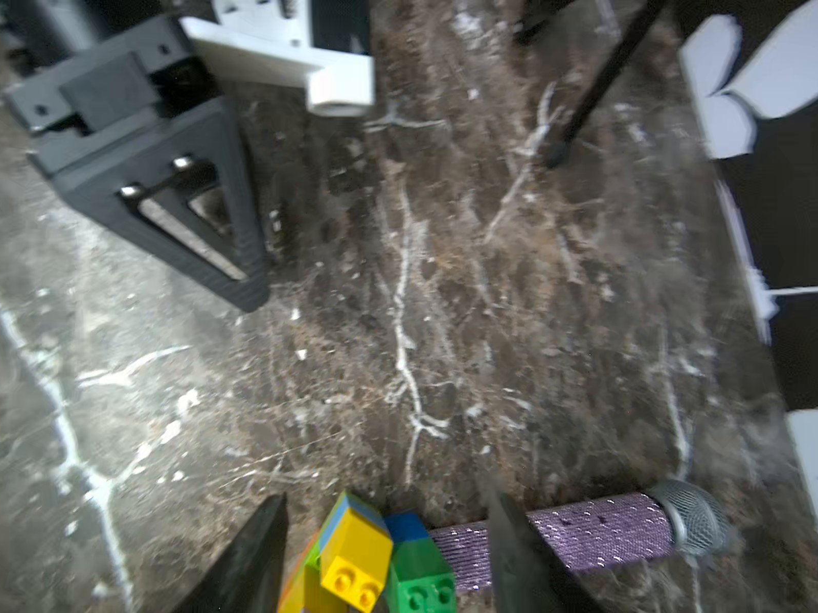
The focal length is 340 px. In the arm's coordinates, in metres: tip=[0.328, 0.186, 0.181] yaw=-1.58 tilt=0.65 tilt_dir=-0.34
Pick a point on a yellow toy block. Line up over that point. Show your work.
Yellow toy block: at (356, 552)
Where the gripper would land: (328, 421)
Gap right in the image ≈ 0.013 m
Gap up in the image ≈ -0.060 m
Image right, in the arm's axes = (cos(yaw), sin(yaw)) = (cos(-1.58), sin(-1.58)) = (-0.009, -1.000)
Image up, in the arm's axes = (-sin(yaw), cos(yaw)) = (1.000, -0.009)
Move = gap right · image right + gap up · image up = 0.013 · (-0.009, -1.000) + (-0.060) · (1.000, -0.009) = (-0.060, -0.012) m
Goal = tip + move = (0.328, 0.186) + (-0.060, -0.012) = (0.268, 0.174) m
Length of the move = √((-0.060)² + (-0.012)²) = 0.061 m
Lined up already (within 0.02 m)? 0.061 ≥ 0.02, so no
